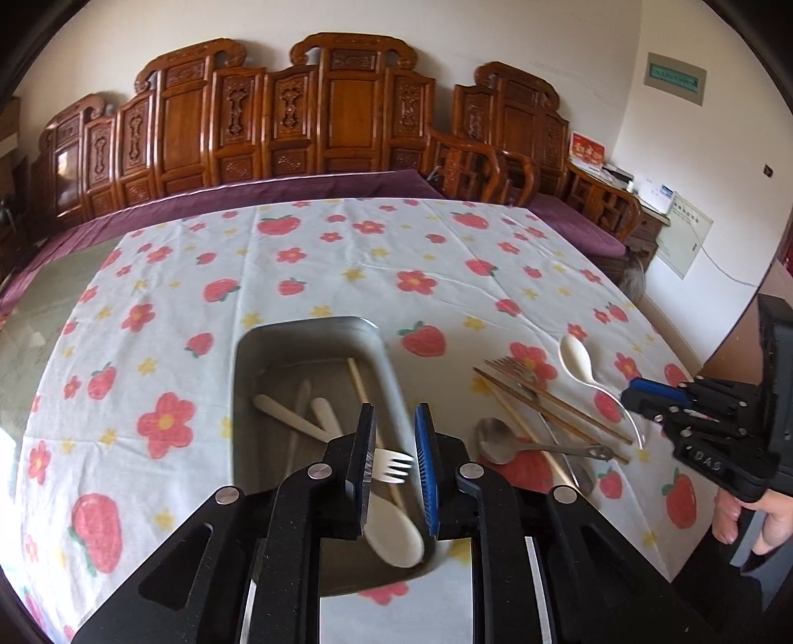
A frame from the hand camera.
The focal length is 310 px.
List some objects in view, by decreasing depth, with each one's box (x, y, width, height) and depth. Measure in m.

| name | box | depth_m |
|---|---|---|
| carved wooden sofa | [453, 62, 189, 221] | 1.089 |
| purple seat cushion | [0, 170, 444, 156] | 1.029 |
| purple seat cushion | [528, 194, 98, 64] | 0.940 |
| white plastic spoon | [559, 334, 85, 115] | 0.324 |
| gray metal tray | [232, 317, 209, 278] | 0.268 |
| white plastic spoon | [310, 397, 33, 41] | 0.246 |
| metal spoon | [476, 418, 138, 47] | 0.245 |
| metal fork | [493, 357, 102, 139] | 0.230 |
| wooden chopstick | [346, 358, 61, 157] | 0.210 |
| white plastic fork | [253, 394, 160, 90] | 0.209 |
| white plastic spoon | [363, 493, 61, 75] | 0.175 |

